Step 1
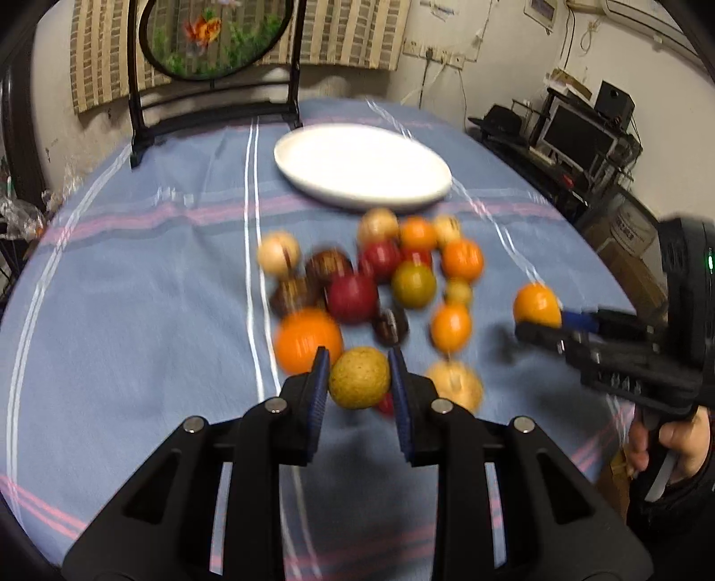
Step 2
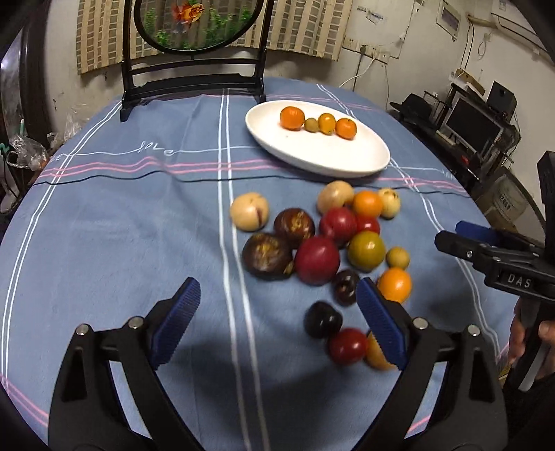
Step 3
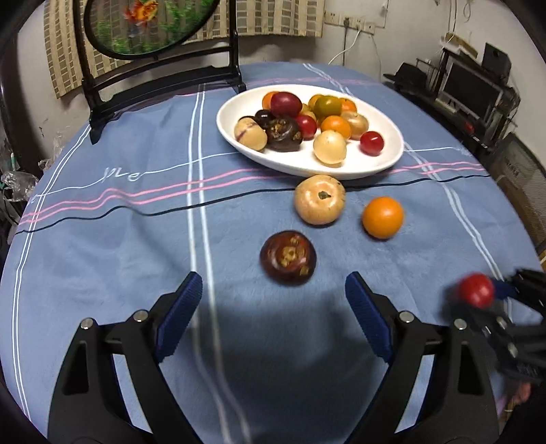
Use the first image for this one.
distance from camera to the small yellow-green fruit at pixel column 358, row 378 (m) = 0.106
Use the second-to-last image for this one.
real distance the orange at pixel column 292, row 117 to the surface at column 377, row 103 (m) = 1.209
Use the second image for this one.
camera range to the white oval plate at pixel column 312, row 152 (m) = 0.326
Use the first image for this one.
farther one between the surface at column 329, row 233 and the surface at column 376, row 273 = surface at column 329, row 233
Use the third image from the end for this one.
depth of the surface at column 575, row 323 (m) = 0.160
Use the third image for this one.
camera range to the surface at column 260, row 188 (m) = 0.209
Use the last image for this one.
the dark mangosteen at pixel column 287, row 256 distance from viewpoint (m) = 0.144
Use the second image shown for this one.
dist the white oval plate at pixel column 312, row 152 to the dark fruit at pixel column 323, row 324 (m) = 0.263
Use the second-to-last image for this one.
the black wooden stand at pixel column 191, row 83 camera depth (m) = 0.419
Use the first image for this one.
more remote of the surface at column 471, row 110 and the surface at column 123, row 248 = surface at column 471, row 110
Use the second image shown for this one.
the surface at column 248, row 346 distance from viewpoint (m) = 0.140
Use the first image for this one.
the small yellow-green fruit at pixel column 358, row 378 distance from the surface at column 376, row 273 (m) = 0.136
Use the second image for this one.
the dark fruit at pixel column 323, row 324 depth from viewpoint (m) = 0.140
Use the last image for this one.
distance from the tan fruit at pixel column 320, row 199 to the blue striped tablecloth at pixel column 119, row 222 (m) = 0.194
